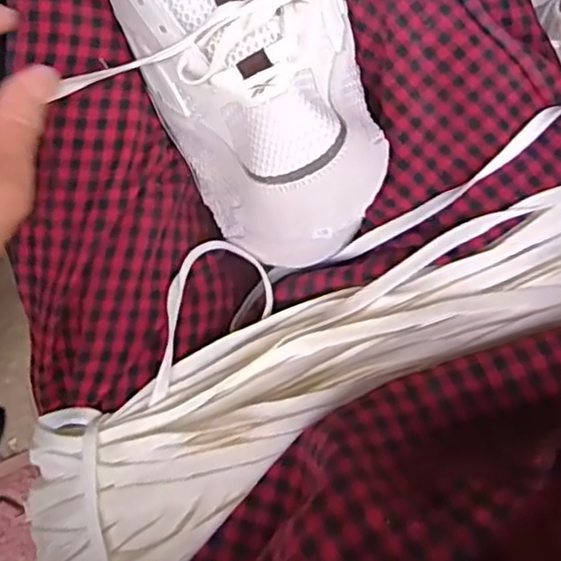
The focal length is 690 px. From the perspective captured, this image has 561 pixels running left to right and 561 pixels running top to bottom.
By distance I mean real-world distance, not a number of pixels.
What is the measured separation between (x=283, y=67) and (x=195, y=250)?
11.3 centimetres

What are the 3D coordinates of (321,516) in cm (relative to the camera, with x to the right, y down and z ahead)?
(1.4, 8.0, 26.4)

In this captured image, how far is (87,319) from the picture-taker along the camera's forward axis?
354 mm

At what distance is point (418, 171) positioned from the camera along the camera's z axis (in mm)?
356

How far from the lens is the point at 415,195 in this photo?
1.177 ft

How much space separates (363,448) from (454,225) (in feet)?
0.414

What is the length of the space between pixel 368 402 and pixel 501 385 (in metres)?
0.058

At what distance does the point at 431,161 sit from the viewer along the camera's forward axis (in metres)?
0.357

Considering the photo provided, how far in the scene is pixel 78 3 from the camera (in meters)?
0.328

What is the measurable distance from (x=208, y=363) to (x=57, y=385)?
0.264 ft

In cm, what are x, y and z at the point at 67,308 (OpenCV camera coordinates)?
(-10.8, 1.2, 35.6)

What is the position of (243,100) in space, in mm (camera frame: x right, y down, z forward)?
(-18, -86, 318)

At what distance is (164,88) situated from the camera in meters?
0.341

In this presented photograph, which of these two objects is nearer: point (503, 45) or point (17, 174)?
point (17, 174)

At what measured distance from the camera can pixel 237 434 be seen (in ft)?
1.108

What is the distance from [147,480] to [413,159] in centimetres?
20.2

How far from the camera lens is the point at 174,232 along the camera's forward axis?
369mm

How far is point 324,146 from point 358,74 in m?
0.065

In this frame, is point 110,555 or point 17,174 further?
point 110,555

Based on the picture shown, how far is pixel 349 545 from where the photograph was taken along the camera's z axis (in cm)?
25.7
